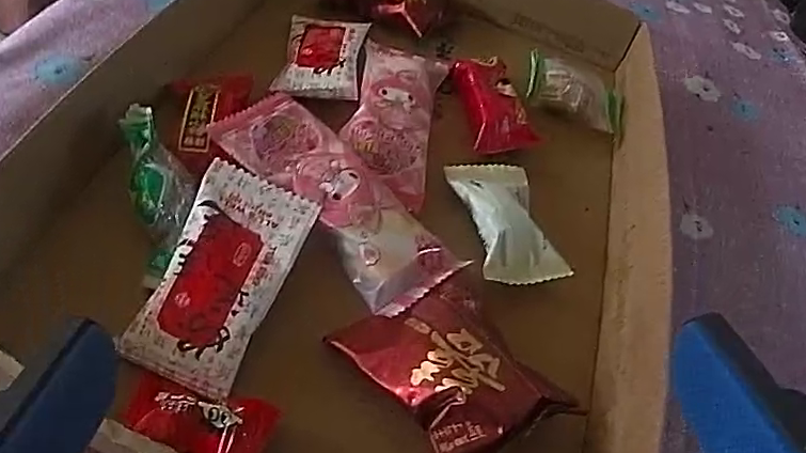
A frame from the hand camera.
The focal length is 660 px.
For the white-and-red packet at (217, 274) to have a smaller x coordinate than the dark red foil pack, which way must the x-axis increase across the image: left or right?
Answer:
Right.
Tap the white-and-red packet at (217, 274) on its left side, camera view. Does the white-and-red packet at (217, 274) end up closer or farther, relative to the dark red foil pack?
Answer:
Closer.
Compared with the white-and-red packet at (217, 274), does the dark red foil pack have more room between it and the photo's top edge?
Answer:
Yes.
